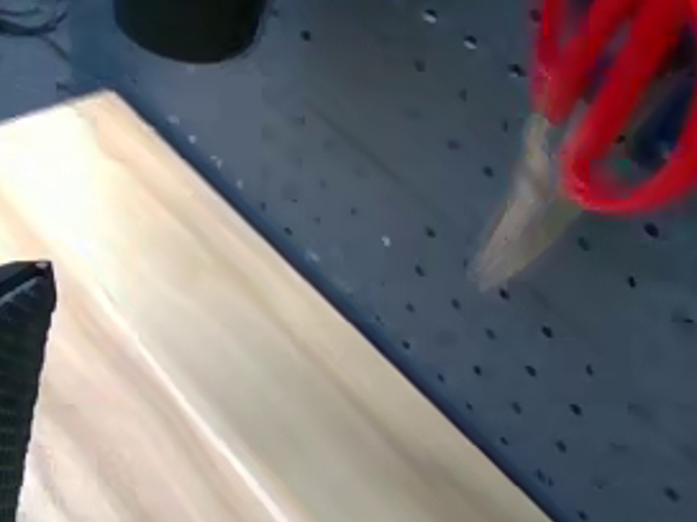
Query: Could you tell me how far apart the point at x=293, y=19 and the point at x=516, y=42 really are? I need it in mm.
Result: 145 mm
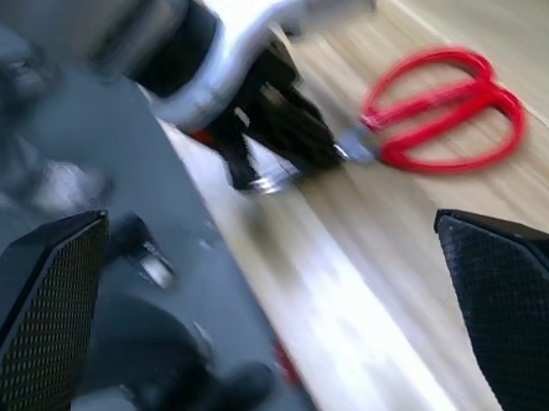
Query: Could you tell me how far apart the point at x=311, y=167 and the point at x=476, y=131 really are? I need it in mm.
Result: 97 mm
